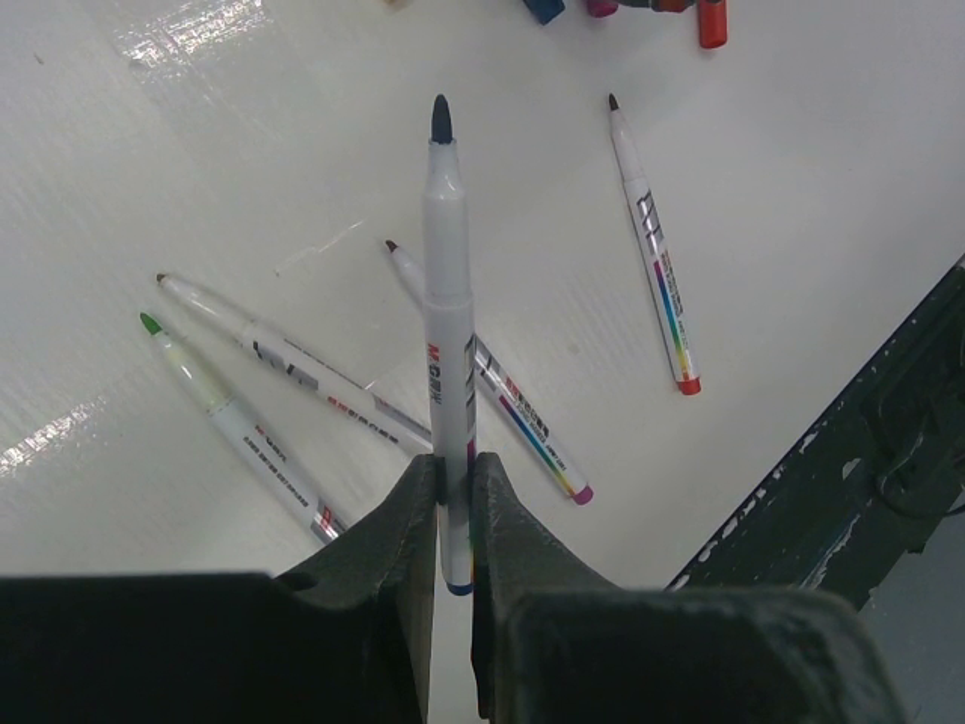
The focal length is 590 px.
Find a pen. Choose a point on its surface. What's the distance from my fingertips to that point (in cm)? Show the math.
Where the fingertips would meet: pixel (457, 465), depth ≈ 14.8 cm
Pen: pixel (232, 418), depth ≈ 18.3 cm
Ahead = object depth - fingertip depth = 18.3 - 14.8 = 3.5 cm
Right of the fingertips ≈ -7.3 cm
Down from the fingertips ≈ -0.9 cm
Straight-line distance = √(ahead² + right² + down²) = √(3.5² + (-7.3)² + (-0.9)²) = 8.1 cm
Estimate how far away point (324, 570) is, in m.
0.079
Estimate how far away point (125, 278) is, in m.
0.174
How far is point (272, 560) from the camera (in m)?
0.198
